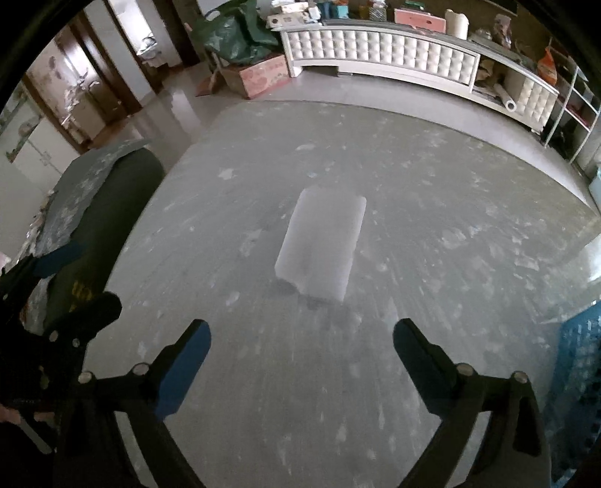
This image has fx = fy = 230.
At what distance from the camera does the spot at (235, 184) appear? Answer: The spot at (235, 184) sits about 22.6 centimeters away.
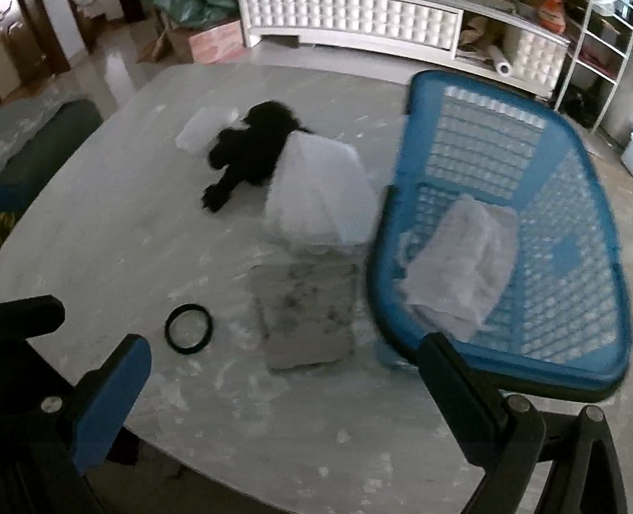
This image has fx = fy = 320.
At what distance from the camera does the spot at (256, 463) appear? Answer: The spot at (256, 463) sits about 19.3 centimeters away.
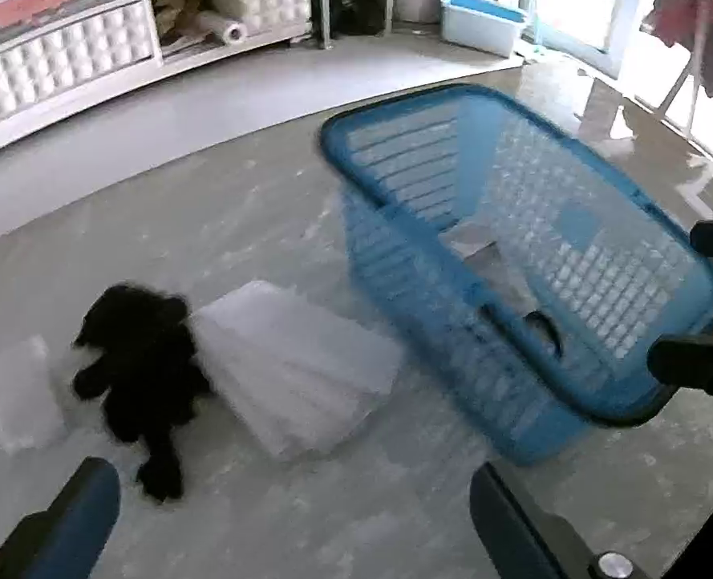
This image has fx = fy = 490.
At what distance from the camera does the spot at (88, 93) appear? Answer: The spot at (88, 93) sits about 126.5 centimeters away.
